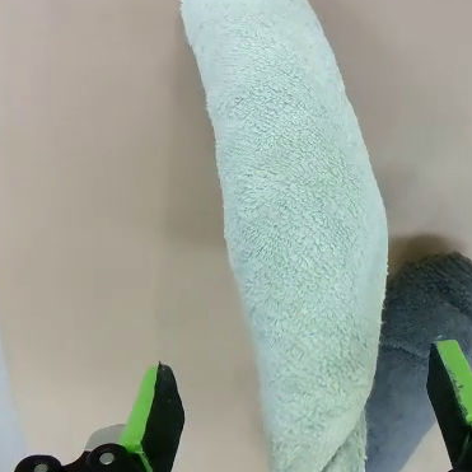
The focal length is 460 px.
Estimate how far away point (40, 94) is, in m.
0.28
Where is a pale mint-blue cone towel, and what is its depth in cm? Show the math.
Pixel: (303, 209)
Edge pixels: (228, 245), (384, 214)
Size in pixels = √((384 − 228)² + (245 − 214)²) = 159 px
Real size ≈ 5.5 cm
Distance = focal length × real size ÷ size in pixels = 460 × 5.5 ÷ 159 = 15.9 cm
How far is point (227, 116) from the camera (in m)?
0.18
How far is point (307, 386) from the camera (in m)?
0.11
